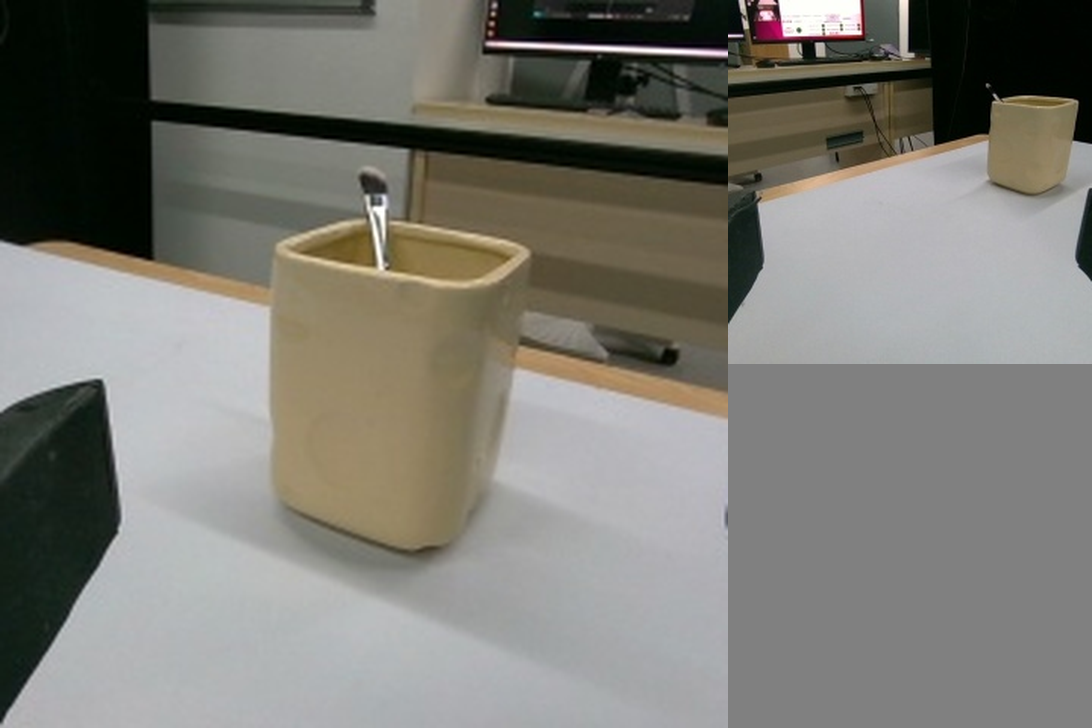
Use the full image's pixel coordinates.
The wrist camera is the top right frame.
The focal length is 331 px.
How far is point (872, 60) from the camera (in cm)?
170.7
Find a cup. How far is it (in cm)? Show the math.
Position in the image: (1030, 141)
Endpoints: (989, 136), (1070, 150)
Span in pixels = sqrt((1070 - 989)^2 + (150 - 136)^2) = 82 px
Actual span: about 9.8 cm
Depth = focal length * actual span / span in pixels = 331 * 9.8 / 82 = 39.6 cm
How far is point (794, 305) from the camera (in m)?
0.245
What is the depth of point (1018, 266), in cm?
27.9
